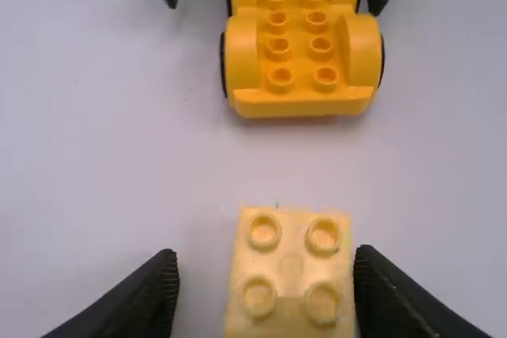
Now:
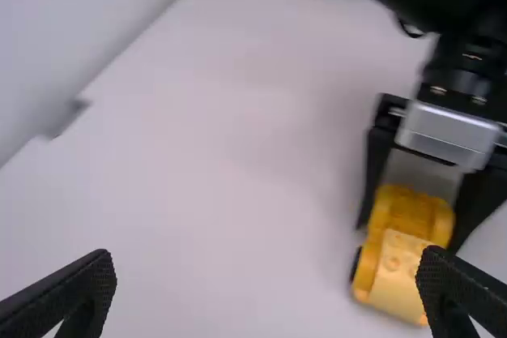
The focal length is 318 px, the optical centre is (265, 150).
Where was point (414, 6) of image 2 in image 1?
moved
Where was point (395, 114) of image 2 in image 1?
out of view
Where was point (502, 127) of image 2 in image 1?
moved
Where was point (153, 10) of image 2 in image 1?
out of view
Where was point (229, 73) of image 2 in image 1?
out of view
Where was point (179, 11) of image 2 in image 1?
out of view
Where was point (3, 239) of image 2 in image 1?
out of view
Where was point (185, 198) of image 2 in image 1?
out of view
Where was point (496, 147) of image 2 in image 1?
moved
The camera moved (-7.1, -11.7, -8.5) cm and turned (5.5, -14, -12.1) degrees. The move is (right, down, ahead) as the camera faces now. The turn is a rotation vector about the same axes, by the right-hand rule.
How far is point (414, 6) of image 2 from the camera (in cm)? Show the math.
Match in image 1: it moved, so can't triangulate
Depth by eye ≈ 16.6 cm
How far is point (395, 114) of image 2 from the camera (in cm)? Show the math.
Match in image 1: out of view, so can't triangulate
Depth by eye ≈ 22.1 cm
